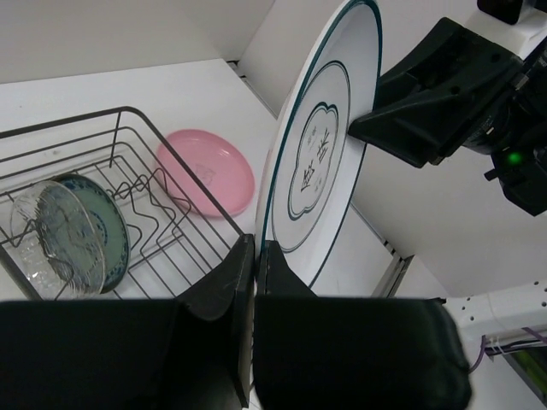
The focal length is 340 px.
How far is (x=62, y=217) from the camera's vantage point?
393 millimetres

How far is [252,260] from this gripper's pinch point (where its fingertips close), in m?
0.03

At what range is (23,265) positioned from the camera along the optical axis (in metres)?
0.42

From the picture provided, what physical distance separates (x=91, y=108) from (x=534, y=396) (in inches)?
48.64

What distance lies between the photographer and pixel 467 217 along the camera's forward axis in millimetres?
787

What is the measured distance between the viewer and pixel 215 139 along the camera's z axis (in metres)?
0.69

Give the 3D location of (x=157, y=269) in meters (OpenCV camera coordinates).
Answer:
(-0.175, 0.093, 0.506)

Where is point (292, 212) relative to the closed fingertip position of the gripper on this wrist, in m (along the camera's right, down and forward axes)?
(0.018, -0.014, 0.056)

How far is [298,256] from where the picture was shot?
231 millimetres

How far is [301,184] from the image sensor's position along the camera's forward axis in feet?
0.66

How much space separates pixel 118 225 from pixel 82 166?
0.676 ft

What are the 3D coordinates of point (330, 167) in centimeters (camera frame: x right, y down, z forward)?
(4.1, -2.9, 24.5)

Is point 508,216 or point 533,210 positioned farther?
point 508,216

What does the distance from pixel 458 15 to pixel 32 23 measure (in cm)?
74.0

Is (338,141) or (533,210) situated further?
(533,210)

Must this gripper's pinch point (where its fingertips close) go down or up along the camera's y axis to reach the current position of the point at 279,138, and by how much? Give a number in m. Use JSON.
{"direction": "up", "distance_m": 0.043}

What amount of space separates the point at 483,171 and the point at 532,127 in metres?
0.47

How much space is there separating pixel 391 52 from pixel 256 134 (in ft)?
1.16

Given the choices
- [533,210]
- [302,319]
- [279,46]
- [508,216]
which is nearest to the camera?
[302,319]

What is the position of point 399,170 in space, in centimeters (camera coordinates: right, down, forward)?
(31.4, -9.4, 83.5)

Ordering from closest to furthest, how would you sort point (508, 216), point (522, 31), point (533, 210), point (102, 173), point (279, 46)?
point (522, 31) < point (533, 210) < point (102, 173) < point (508, 216) < point (279, 46)

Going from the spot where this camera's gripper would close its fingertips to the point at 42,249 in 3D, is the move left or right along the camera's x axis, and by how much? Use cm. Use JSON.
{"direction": "left", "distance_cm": 29.4}

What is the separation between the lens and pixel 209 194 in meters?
0.49

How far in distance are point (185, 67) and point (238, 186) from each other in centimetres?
34.0

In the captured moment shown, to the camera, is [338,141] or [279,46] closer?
[338,141]

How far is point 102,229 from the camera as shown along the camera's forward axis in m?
0.38

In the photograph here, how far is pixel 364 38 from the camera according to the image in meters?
0.19
